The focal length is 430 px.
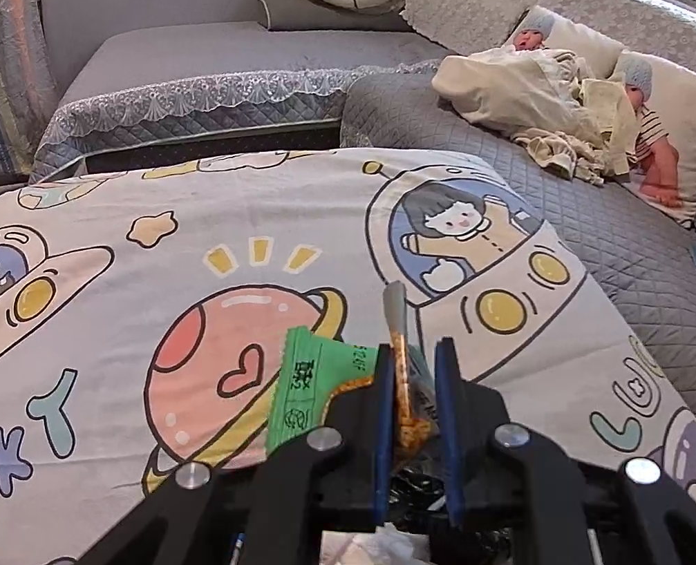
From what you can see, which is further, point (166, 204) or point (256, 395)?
point (166, 204)

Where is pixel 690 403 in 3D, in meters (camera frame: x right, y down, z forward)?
(0.485, 0.191, 0.450)

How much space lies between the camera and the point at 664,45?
32.72 inches

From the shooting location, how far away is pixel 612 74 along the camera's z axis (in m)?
0.889

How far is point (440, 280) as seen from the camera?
14.58 inches

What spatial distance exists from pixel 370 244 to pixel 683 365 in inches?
19.60

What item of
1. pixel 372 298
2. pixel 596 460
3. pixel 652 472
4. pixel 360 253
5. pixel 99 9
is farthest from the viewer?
pixel 99 9

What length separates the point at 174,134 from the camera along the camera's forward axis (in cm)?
112.2

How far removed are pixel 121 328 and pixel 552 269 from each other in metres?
0.400

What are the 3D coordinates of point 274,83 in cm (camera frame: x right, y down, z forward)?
(-23.5, -57.9, 115.1)

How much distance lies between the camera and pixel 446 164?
0.516 m

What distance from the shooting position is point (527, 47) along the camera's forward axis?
105.5 centimetres

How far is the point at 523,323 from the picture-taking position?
0.337 m

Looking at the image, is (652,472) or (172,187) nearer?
(652,472)

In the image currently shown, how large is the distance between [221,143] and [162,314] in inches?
39.28

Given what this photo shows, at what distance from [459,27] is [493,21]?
199 millimetres

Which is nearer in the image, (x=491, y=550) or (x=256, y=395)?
(x=491, y=550)

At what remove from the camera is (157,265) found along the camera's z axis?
0.360 meters

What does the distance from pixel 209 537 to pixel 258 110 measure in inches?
49.62

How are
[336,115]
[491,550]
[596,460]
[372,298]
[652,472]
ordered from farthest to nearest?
[336,115] → [372,298] → [596,460] → [491,550] → [652,472]

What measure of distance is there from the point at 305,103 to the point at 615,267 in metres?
0.985

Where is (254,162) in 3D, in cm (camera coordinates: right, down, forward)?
(-11.7, -14.3, 49.4)

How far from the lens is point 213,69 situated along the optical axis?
1.156 meters
